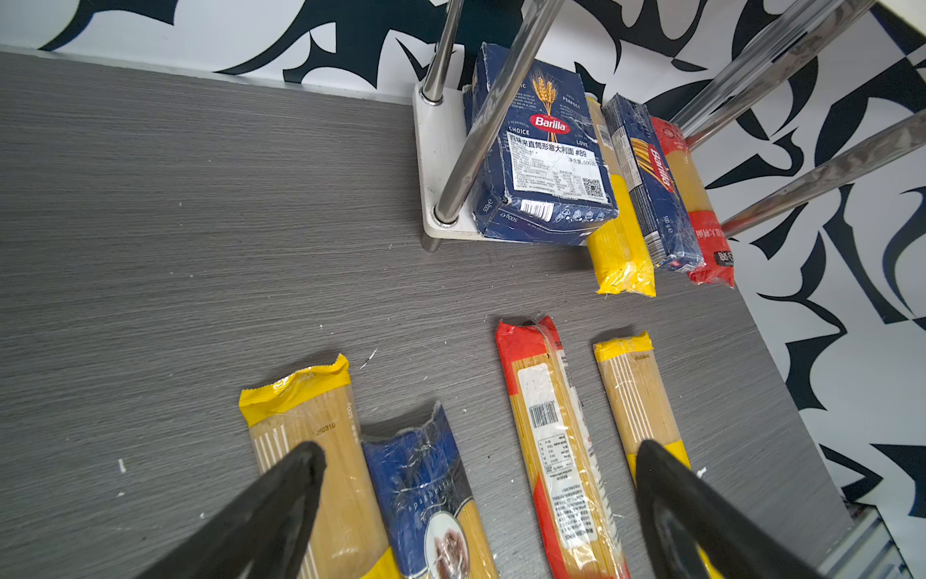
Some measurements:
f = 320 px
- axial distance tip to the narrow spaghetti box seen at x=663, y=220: 35cm
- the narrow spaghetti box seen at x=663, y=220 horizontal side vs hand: right
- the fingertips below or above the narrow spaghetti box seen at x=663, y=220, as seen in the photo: below
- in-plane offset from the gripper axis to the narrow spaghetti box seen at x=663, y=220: right by 25cm, then down by 4cm
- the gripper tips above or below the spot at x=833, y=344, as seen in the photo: below
